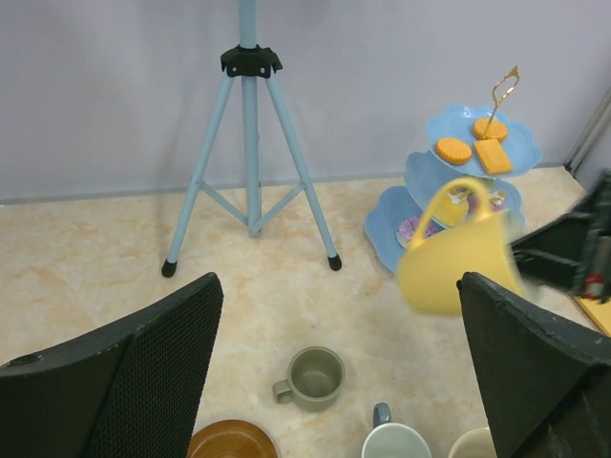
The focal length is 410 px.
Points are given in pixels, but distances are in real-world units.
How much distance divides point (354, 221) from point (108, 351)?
25.79 inches

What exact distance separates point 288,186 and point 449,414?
0.465 metres

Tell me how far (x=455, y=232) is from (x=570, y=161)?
78.9 cm

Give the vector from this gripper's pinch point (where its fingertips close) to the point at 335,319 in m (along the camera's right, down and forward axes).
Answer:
(0.031, 0.109, 0.436)

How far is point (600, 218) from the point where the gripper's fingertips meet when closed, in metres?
0.243

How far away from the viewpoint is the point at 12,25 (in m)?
0.558

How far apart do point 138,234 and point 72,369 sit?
25.45 inches

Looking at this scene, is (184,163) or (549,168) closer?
(184,163)

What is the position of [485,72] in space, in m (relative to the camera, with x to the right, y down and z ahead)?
(0.329, -0.285, 0.725)

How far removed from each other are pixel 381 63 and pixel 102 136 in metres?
0.470

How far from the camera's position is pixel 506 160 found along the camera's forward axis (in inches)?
20.25

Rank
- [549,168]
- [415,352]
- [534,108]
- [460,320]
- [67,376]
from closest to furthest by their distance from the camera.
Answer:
1. [67,376]
2. [415,352]
3. [460,320]
4. [534,108]
5. [549,168]

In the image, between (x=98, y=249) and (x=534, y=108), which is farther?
(x=534, y=108)

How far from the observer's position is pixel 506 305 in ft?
0.344

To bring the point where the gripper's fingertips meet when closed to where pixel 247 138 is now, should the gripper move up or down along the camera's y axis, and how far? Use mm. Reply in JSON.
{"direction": "up", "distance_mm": 140}

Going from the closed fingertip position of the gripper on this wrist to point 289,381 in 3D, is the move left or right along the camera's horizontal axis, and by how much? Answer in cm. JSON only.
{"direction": "left", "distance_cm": 3.0}

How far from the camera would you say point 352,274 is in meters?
0.642

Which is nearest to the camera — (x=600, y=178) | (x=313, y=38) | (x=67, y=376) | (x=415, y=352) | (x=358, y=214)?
(x=67, y=376)

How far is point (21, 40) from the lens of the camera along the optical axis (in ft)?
1.878

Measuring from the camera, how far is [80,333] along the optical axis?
0.552m

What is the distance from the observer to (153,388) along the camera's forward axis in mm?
98

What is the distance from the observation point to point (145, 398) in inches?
3.71

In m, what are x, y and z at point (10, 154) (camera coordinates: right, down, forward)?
(-0.459, -0.117, 0.679)

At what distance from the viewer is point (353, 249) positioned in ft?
2.227

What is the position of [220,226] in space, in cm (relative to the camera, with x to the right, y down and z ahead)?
(-14.0, -0.4, 69.7)

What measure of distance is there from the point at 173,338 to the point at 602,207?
0.307 metres
